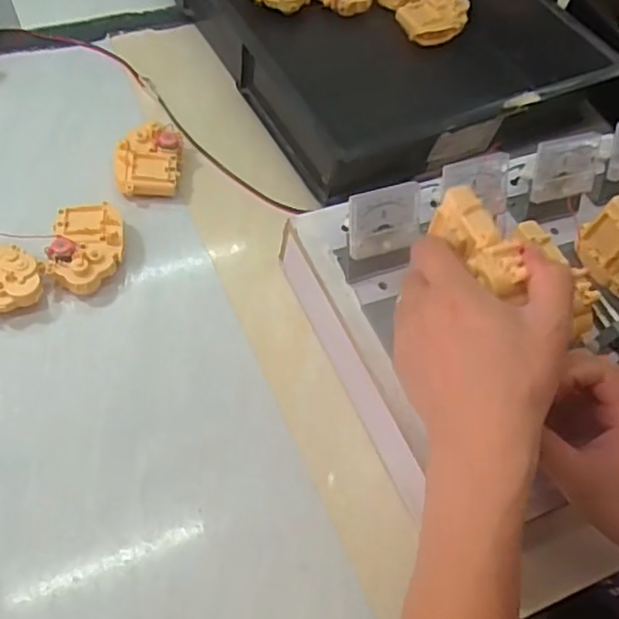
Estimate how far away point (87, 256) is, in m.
0.604
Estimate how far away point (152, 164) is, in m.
0.671
